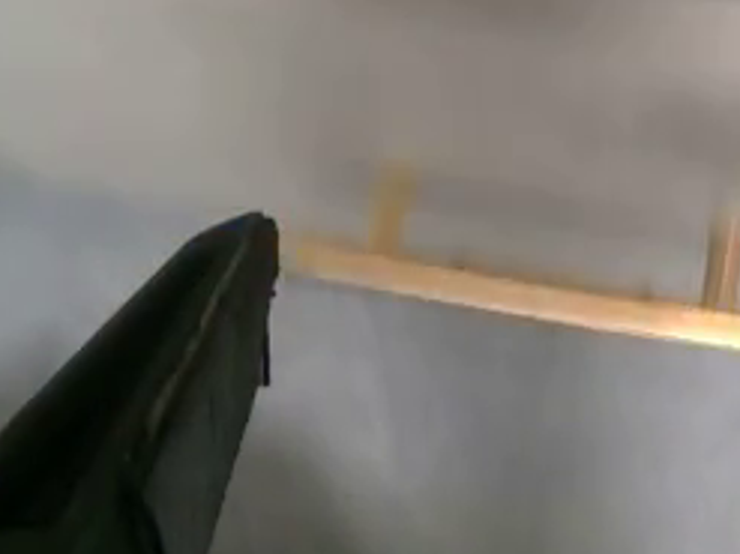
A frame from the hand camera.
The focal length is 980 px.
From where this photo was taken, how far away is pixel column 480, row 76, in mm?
The camera is 300 millimetres from pixel column 480, row 76.
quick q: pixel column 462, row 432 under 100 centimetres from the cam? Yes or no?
Yes
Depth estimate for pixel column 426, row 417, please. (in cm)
Depth: 68.5 centimetres.
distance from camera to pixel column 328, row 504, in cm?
It's roughly 69.6 centimetres from the lens.
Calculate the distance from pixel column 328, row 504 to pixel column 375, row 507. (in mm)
Roughly 33 millimetres in a straight line.
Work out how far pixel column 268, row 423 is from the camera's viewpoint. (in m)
Around 0.707 metres.
